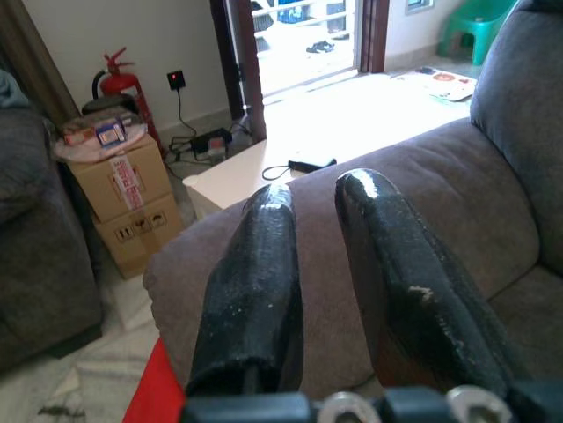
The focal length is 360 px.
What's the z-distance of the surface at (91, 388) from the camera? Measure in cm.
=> 90.6
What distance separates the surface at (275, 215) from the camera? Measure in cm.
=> 7.6
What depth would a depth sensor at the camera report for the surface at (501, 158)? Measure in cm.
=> 55.9
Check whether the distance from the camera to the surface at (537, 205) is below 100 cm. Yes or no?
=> yes
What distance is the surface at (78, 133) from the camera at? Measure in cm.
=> 104.5
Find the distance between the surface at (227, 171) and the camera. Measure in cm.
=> 98.3
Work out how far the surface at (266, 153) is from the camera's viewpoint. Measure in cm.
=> 103.5
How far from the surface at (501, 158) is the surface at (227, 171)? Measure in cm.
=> 65.3
